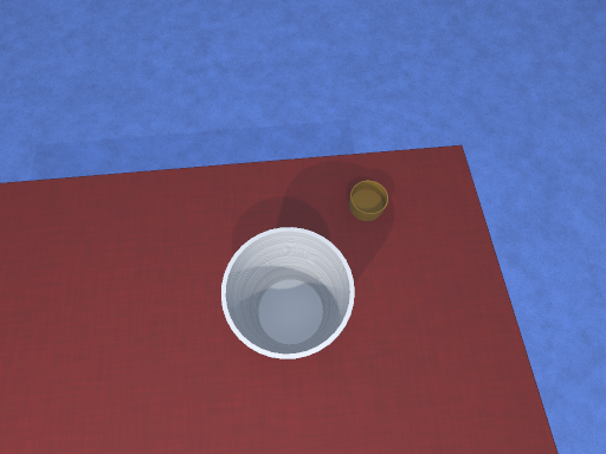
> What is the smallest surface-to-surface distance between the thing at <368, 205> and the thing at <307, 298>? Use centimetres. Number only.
7.4
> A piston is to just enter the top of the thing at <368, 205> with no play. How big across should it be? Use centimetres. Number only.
3.3
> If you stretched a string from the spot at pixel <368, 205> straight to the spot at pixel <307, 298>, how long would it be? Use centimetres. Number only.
11.0
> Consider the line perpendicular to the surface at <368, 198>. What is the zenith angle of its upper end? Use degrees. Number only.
1
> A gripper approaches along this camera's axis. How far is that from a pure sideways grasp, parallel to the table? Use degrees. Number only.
68
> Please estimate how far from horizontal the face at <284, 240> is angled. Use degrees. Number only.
81
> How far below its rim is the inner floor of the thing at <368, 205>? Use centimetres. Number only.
1.5
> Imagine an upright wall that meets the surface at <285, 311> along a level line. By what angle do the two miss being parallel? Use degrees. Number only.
90
